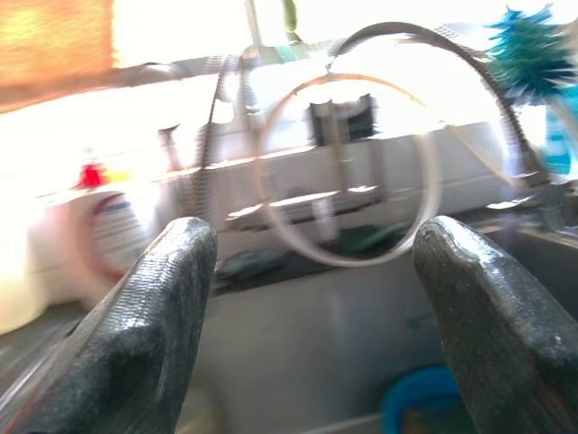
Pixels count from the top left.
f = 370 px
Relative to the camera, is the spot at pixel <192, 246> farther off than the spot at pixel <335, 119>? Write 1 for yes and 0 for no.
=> 0
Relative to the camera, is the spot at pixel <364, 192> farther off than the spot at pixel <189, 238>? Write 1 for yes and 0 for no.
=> 1
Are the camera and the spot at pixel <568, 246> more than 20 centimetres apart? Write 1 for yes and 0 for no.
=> 1
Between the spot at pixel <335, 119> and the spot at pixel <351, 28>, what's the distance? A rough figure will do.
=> About 10 centimetres.
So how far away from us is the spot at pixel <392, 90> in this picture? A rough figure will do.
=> About 42 centimetres.
